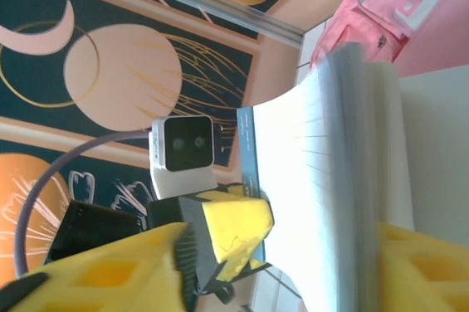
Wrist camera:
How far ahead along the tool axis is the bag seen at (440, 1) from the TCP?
33.4 centimeters.
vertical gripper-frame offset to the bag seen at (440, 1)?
Up 2.4 centimeters.
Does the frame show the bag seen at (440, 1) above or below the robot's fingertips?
Above.
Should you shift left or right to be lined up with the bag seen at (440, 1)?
Right.
